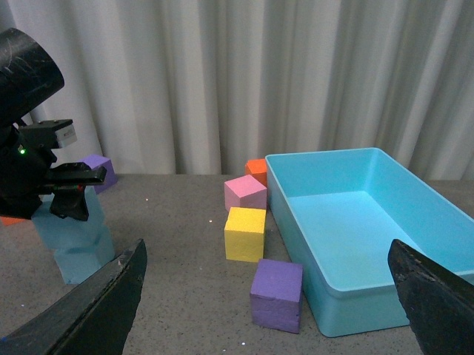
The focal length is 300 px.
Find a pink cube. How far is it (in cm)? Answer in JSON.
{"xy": [244, 191], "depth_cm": 52.4}
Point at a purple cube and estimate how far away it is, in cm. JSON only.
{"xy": [275, 292], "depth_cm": 34.0}
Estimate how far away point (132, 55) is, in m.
0.572
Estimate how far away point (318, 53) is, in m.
0.588
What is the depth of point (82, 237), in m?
0.384
